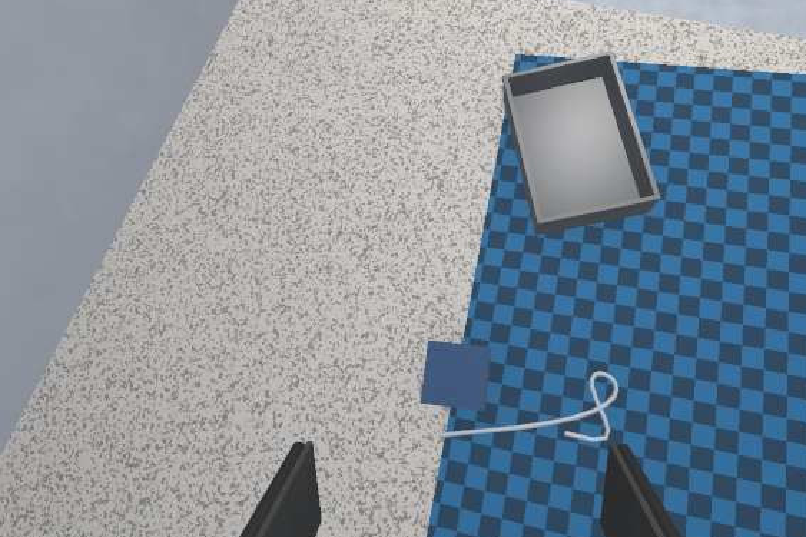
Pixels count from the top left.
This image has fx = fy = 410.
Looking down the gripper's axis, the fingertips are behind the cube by 191 mm.
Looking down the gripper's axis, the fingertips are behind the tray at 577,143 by 318 mm.
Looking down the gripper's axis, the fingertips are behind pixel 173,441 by 227 mm.
